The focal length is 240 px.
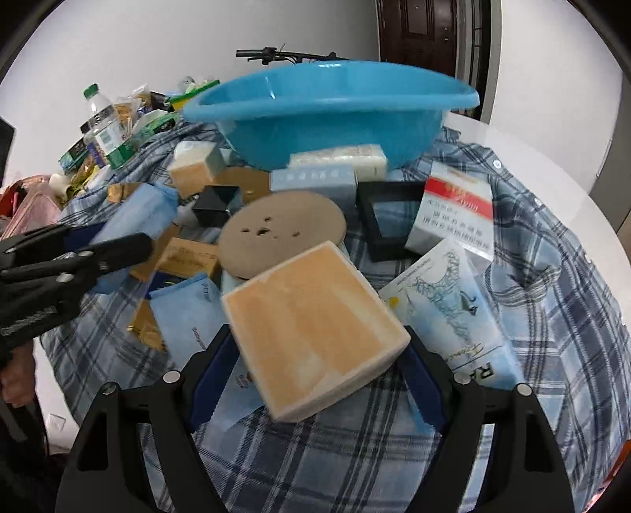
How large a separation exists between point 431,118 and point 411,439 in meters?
0.23

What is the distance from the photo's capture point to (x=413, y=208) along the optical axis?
7.63 inches

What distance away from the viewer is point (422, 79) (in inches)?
9.72

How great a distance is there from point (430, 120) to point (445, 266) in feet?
0.45

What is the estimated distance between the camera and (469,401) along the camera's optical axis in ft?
0.18

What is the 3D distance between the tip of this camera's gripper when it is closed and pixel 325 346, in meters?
0.05

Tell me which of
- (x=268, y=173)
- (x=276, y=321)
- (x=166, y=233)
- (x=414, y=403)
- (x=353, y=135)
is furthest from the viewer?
(x=268, y=173)

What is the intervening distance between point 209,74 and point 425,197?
3.621 feet

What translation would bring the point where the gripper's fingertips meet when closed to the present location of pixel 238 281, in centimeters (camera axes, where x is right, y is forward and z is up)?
(-4.5, 0.8, 2.6)

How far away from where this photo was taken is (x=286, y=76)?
0.32 metres

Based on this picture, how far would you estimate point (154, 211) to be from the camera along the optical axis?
0.12 metres

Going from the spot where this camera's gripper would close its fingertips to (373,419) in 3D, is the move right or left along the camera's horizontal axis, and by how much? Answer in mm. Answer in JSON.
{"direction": "right", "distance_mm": 31}

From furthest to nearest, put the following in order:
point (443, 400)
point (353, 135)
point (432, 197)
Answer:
point (353, 135) > point (432, 197) > point (443, 400)

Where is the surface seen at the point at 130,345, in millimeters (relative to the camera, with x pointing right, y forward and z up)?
(-148, 146, -66)

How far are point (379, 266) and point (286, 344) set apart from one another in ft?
0.34

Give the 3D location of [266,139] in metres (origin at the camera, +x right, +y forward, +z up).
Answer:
(-0.039, 0.177, 0.101)

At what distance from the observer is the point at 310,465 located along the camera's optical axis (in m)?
0.10

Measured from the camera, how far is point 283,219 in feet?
0.48

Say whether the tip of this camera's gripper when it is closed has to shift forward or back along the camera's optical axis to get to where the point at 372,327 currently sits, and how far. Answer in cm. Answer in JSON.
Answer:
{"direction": "back", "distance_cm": 4.4}

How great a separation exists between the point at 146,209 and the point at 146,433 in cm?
15.2

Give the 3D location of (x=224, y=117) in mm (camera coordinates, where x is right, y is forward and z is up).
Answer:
(-64, 142, 104)

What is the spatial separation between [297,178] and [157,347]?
0.500 feet

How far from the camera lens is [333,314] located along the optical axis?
90mm

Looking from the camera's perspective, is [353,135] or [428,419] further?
[353,135]

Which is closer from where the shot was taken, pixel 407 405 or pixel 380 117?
pixel 407 405

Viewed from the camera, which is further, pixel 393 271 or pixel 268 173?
pixel 268 173

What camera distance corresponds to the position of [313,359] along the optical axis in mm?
81
